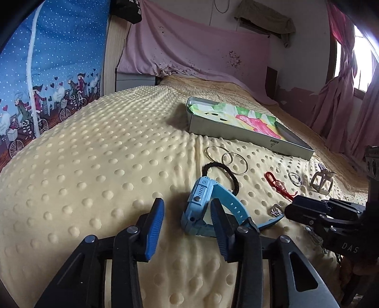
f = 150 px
(1) In this image, which is closer: pixel <161, 95> or the light blue watch @ <201, 206>?
(A) the light blue watch @ <201, 206>
(B) pixel <161, 95>
Solution: A
(2) Depth-wise, which is further back, pixel <88, 163> or pixel <241, 89>?
(A) pixel <241, 89>
(B) pixel <88, 163>
Solution: A
(3) Depth reading at pixel <262, 164>?
(A) 4.7 inches
(B) 9.0 inches
(C) 17.2 inches
Solution: B
(4) From where this photo was taken, how far away is pixel <178, 44>?
(A) 17.3 inches
(B) 47.0 inches
(C) 28.5 inches
Solution: B
(5) Along the viewing direction, how far away is pixel <121, 62>?
(A) 42.0 inches
(B) 149.9 inches
(C) 79.3 inches
Solution: A
(6) Estimate depth: pixel <238, 54>.
(A) 27.2 inches
(B) 51.3 inches
Solution: B
